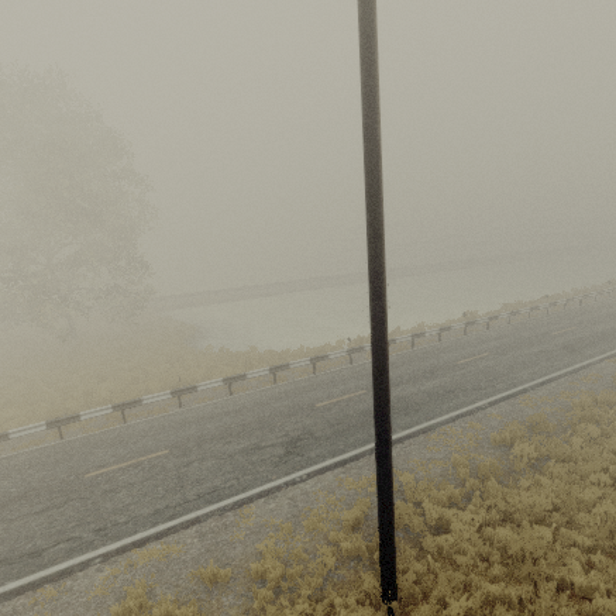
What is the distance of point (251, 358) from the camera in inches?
936

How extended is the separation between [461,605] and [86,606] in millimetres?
6802

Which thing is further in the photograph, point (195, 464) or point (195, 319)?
point (195, 319)

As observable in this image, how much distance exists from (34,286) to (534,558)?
29.2 meters

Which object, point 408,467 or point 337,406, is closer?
point 408,467

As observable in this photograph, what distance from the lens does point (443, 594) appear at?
7196 millimetres

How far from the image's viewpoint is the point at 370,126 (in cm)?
593

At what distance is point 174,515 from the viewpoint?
415 inches

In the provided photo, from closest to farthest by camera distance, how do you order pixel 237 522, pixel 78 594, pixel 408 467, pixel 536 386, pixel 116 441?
1. pixel 78 594
2. pixel 237 522
3. pixel 408 467
4. pixel 116 441
5. pixel 536 386

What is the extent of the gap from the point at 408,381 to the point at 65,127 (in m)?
26.6

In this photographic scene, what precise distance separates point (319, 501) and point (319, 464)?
5.12 feet

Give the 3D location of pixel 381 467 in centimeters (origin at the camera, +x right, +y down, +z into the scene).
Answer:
(116, 251, 675)

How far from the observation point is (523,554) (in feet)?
26.3

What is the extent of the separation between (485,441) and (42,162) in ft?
90.8

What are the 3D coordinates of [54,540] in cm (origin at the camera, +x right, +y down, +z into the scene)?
(-554, 518, 1004)

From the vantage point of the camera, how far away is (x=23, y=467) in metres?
13.8

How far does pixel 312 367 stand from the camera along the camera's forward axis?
72.6 ft

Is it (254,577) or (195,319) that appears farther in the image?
(195,319)

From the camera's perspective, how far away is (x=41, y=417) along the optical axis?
60.7 ft

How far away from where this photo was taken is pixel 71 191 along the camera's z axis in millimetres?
27722

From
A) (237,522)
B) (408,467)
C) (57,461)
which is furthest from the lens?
(57,461)

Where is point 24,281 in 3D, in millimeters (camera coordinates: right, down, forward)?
(-17192, -1382, 29988)

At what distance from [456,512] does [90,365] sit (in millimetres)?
22498
